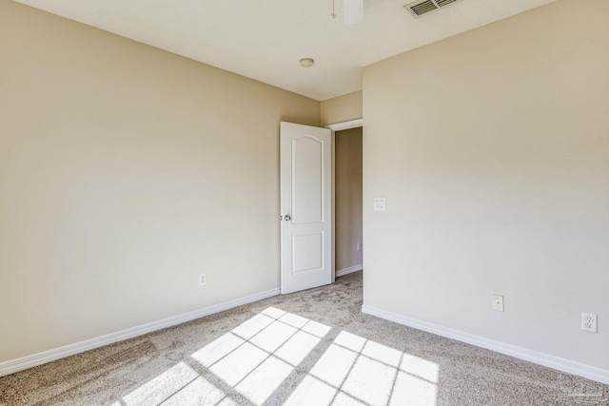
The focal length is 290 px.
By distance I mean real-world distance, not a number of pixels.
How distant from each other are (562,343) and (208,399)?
7.74ft

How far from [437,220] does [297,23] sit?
78.0 inches

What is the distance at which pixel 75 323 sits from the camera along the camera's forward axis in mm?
2246

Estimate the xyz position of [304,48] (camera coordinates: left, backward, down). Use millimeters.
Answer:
(-4, -2635, -1384)

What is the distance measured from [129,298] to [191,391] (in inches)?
43.5

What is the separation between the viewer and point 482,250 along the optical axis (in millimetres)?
2336

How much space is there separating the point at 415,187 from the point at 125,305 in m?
2.73

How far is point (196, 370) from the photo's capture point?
2027 millimetres

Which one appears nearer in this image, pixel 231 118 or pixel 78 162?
pixel 78 162

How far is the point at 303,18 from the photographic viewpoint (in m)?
2.19

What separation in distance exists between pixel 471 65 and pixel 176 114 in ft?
8.53

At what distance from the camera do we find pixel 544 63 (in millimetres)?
2061

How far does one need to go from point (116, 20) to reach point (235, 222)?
79.0 inches

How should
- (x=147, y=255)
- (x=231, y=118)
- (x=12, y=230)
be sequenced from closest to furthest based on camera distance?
(x=12, y=230)
(x=147, y=255)
(x=231, y=118)

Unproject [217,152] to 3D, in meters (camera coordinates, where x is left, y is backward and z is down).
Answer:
(0.91, -3.06, -0.53)

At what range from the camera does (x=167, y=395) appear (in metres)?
1.77

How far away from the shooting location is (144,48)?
257 centimetres

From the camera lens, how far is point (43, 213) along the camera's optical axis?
2109 mm

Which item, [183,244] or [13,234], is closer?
[13,234]

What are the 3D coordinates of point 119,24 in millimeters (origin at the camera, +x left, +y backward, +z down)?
(1431, -2270, -1384)

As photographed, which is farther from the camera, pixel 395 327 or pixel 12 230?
pixel 395 327

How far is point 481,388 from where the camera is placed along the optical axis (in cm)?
182

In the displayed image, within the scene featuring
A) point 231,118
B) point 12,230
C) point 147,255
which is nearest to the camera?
point 12,230
